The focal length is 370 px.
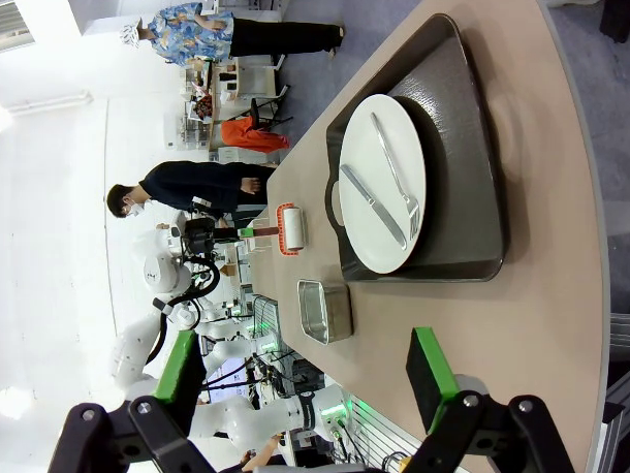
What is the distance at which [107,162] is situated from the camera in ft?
13.125

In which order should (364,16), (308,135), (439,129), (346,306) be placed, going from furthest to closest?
(364,16) > (308,135) > (346,306) > (439,129)

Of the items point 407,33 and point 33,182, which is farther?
point 33,182

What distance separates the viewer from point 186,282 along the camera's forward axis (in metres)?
1.000

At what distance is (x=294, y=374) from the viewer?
2.283m

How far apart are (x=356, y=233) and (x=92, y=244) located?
4209 millimetres

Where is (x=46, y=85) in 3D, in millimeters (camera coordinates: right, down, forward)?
(-3314, -1885, 3504)

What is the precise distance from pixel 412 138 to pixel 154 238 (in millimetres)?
738

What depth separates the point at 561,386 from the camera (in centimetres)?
26.8

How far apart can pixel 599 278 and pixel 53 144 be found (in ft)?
16.548

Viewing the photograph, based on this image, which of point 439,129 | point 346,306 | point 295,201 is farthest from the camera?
point 295,201

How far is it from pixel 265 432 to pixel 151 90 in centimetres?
455.0

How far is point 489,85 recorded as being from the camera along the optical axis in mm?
334

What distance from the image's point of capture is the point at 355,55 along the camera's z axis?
2424 mm

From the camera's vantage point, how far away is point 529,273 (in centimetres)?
31.1

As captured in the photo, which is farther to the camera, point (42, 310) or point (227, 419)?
point (42, 310)

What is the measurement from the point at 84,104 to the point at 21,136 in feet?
3.094

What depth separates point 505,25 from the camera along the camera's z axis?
29.3 cm

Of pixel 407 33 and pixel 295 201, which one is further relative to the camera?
pixel 295 201

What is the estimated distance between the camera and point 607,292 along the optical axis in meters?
0.233

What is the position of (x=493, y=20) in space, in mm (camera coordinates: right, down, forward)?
(182, -221, 306)

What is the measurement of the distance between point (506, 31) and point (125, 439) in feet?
1.352

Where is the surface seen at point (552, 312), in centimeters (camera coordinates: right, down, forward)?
(21.4, 6.8, 28.5)
